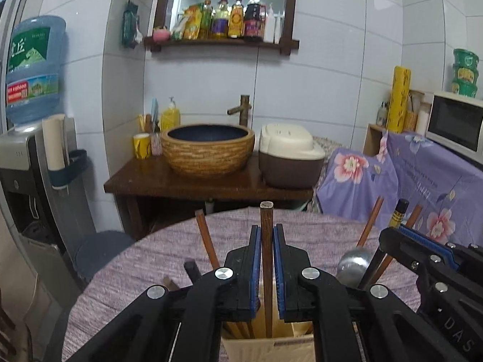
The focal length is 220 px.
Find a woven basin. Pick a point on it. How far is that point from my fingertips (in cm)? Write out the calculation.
Where the fingertips would meet: pixel (267, 232), depth ≈ 13.1 cm
Woven basin: pixel (197, 150), depth ≈ 69.7 cm
Ahead = object depth − fingertip depth = 69.7 − 13.1 = 56.6 cm
Right of the fingertips ≈ -22.8 cm
Down from the fingertips ≈ -11.6 cm
Straight-line distance = √(ahead² + right² + down²) = √(56.6² + (-22.8)² + (-11.6)²) = 62.1 cm
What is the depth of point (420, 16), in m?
0.795
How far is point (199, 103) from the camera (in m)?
1.040
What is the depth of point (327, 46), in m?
1.002
